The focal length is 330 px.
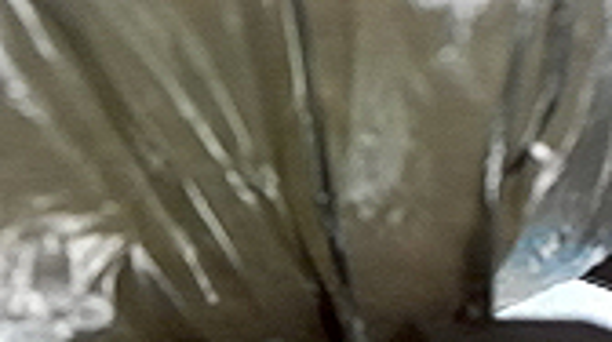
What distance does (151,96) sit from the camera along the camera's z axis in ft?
0.208

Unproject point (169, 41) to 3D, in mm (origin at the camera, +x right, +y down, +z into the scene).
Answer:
(-25, -24, 60)

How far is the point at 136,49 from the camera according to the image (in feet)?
0.197

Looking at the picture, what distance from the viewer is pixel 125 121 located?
63mm

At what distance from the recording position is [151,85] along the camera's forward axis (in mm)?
62

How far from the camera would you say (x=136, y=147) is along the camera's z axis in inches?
2.60

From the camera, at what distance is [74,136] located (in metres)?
0.060

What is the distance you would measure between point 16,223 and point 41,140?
0.018m

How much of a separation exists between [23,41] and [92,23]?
0.012 meters

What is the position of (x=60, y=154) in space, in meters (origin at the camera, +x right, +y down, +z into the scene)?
(-0.045, -0.003, 0.060)

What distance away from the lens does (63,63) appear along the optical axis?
5.8 cm

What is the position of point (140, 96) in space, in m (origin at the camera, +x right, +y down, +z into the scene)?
(-0.032, -0.014, 0.063)

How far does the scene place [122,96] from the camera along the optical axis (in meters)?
0.062

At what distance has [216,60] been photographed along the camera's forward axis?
2.51 inches

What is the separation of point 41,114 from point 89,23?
0.71 inches
